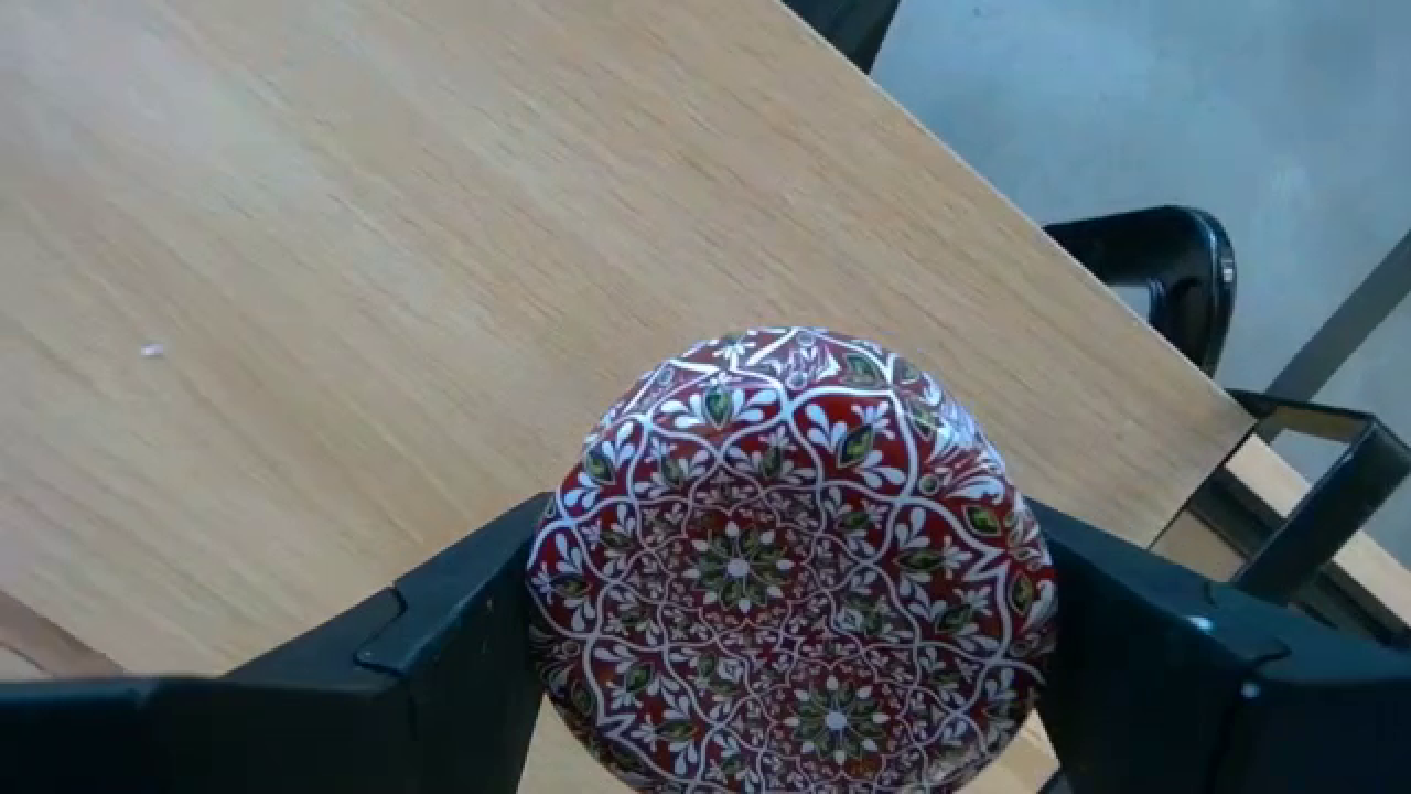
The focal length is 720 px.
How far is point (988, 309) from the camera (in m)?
0.14
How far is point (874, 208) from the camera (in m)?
0.13
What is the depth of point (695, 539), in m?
0.08
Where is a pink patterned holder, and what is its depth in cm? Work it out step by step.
Position in the image: (790, 570)
Edge pixels: (530, 560), (1048, 560)
Span in the image = 1048 - 530 = 518 px
Physical span ≈ 5.8 cm
Distance = focal length * physical span / span in the image = 720 * 5.8 / 518 = 8.1 cm
